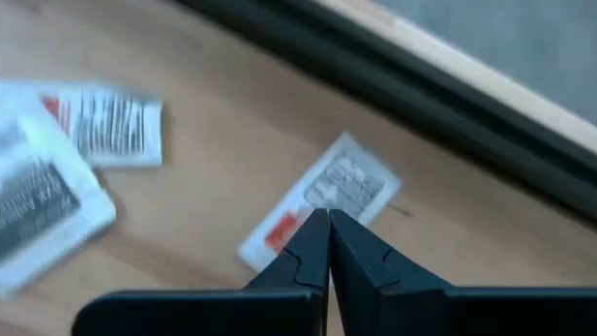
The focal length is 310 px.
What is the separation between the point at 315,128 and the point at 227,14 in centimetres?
5.5

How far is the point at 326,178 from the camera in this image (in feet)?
0.396

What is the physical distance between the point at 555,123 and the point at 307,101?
96 mm

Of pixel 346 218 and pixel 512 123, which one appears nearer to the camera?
pixel 346 218

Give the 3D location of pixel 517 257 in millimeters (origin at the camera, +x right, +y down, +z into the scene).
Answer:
(89, 36, 125)

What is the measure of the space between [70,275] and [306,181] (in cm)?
9.0

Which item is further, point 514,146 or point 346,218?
point 514,146

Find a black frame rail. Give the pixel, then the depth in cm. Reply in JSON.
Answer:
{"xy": [451, 99], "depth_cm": 12.2}

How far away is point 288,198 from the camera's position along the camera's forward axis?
0.119 meters

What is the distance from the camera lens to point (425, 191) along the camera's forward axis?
4.89 inches

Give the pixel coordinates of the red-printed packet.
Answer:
(306, 214)

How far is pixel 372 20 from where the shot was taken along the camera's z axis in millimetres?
114

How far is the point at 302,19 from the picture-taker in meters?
0.118

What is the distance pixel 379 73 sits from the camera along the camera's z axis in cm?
12.1

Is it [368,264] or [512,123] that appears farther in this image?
[512,123]

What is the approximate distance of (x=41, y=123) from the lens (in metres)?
0.113

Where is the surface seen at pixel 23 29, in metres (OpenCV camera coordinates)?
(-0.101, -0.051, 0.115)

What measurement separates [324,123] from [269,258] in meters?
0.055

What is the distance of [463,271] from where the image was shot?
12.3 centimetres
